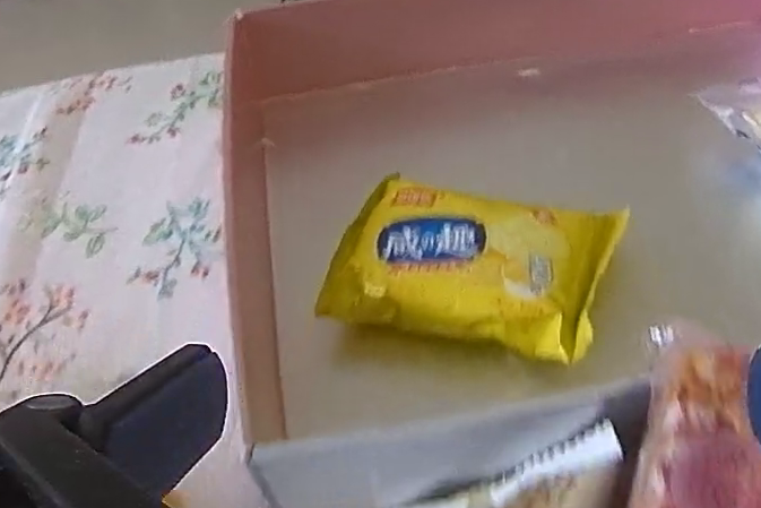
Prompt: Would pulling the pink box at 522,19 to the left bring it closer to the centre of the photo?
Response: Yes

Prompt: Cropping away the half of the image without the part of the pink box at 522,19, which half would be kept, left or right?
Response: Right

